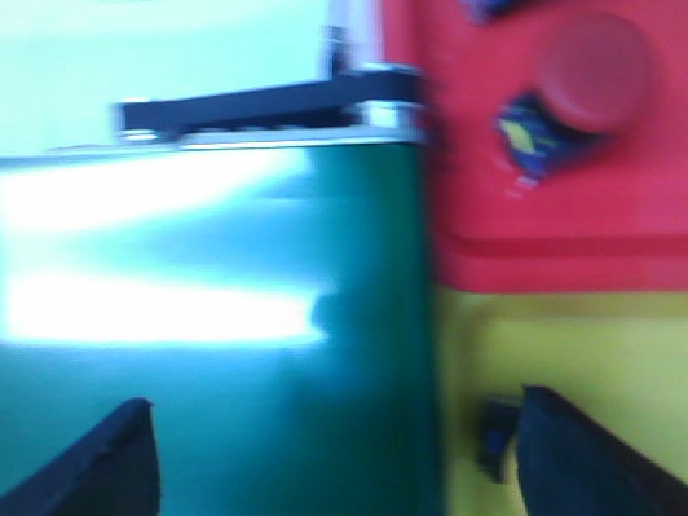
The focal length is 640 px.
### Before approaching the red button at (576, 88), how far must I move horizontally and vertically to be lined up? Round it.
7 centimeters right and 5 centimeters up

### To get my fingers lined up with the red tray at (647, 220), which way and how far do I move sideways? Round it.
13 centimeters right

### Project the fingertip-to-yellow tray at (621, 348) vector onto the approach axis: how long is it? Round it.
15 centimeters

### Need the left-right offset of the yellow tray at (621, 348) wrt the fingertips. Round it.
12 centimeters right

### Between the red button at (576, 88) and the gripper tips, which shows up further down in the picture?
the gripper tips

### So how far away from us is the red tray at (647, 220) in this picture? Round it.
28 centimeters

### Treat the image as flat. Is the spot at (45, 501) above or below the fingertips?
below

